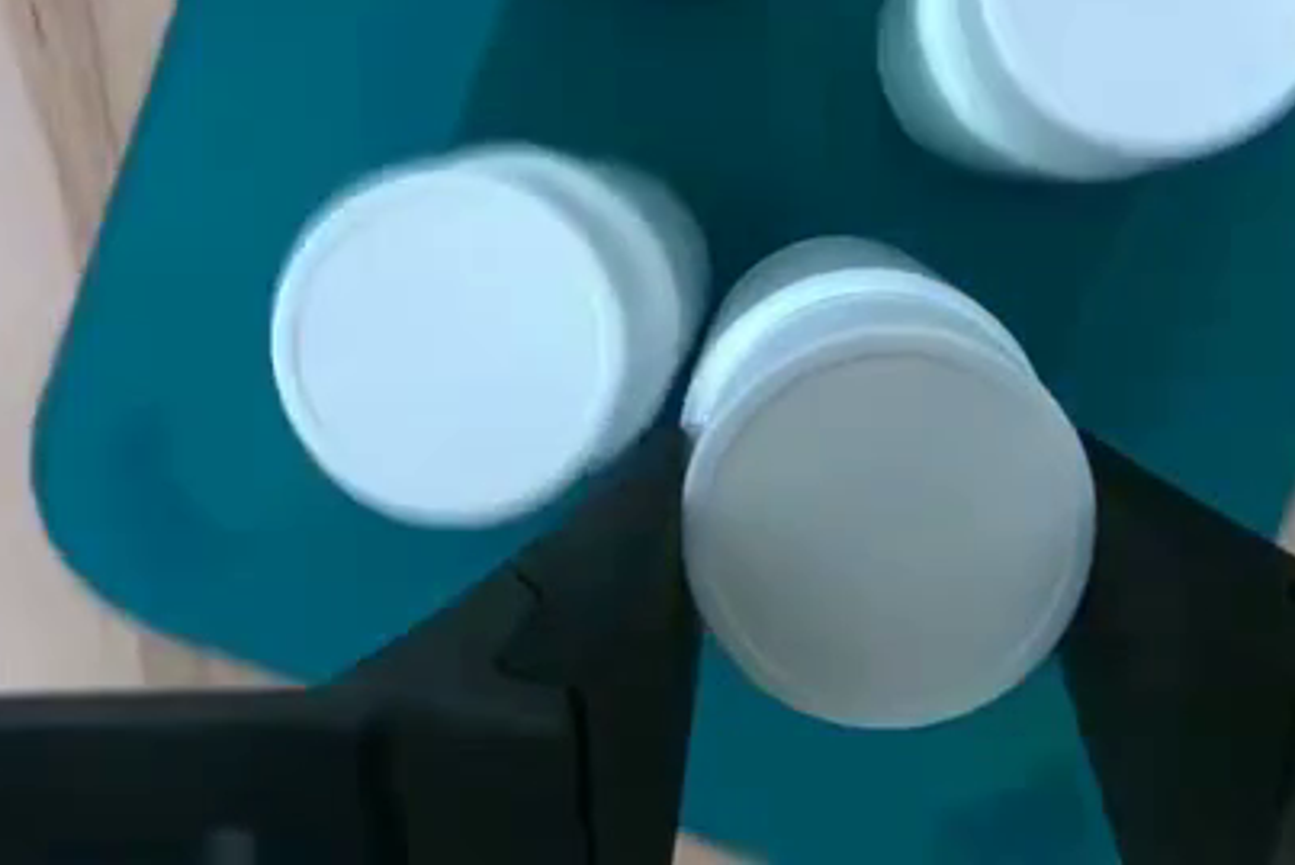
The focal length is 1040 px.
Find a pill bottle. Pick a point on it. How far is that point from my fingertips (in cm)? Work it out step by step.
Where the fingertips would meet: pixel (873, 481), depth ≈ 11.0 cm
Pill bottle: pixel (885, 496), depth ≈ 8.8 cm
Forward = object depth − fingertip depth = 8.8 − 11.0 = -2.2 cm
Right of the fingertips ≈ -0.1 cm
Down from the fingertips ≈ -0.2 cm
Straight-line distance = √(forward² + right² + down²) = √((-2.2)² + (-0.1)² + (-0.2)²) = 2.2 cm
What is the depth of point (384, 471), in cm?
10.3
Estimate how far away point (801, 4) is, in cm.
17.9
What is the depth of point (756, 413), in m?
0.088
